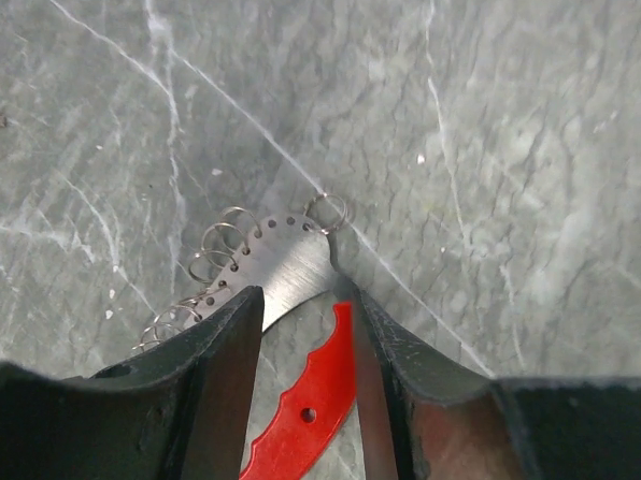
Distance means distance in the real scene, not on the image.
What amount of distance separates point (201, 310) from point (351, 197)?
9.5cm

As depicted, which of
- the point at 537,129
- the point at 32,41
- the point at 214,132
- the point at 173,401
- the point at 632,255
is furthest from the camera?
the point at 32,41

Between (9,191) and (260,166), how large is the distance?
152 millimetres

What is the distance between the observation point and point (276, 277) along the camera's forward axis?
209mm

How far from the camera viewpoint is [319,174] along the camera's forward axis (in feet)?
0.722

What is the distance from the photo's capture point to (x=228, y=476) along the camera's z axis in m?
0.101

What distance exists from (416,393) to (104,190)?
22.6 centimetres

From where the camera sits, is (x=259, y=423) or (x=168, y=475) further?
(x=259, y=423)

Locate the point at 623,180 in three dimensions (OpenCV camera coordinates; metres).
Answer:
(0.143, -0.028, 0.197)

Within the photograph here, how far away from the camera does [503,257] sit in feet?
0.644

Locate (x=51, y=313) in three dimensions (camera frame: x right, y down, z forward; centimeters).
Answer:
(-14.4, 3.9, 22.3)

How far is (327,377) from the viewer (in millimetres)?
190

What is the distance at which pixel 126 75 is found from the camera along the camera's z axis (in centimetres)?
25.4

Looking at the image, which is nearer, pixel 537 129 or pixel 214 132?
pixel 537 129

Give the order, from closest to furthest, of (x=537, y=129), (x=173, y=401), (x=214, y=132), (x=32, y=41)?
(x=173, y=401)
(x=537, y=129)
(x=214, y=132)
(x=32, y=41)

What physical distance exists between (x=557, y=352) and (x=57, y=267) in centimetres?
25.5

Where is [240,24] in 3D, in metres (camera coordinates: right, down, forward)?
(-0.047, -0.128, 0.251)

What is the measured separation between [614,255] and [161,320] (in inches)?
8.61

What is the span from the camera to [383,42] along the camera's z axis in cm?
23.4

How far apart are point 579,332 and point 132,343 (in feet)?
0.696

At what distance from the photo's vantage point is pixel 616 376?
17.7 cm

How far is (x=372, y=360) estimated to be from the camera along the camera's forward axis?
8.8cm

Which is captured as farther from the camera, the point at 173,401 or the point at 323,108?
the point at 323,108
